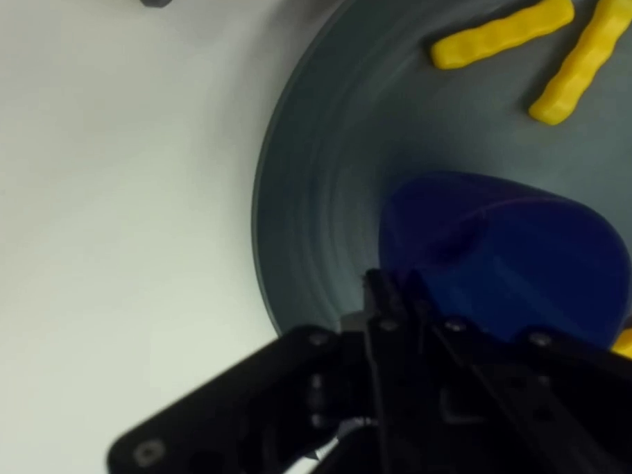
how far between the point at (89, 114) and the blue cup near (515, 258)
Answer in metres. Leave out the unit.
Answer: 0.194
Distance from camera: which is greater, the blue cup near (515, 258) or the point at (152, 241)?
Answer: point at (152, 241)
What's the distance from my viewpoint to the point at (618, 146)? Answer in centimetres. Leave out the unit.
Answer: 22.8
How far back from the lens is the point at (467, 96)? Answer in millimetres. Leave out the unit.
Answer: 219
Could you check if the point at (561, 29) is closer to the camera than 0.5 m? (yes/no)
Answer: yes
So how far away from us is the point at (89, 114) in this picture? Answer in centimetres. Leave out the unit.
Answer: 22.6
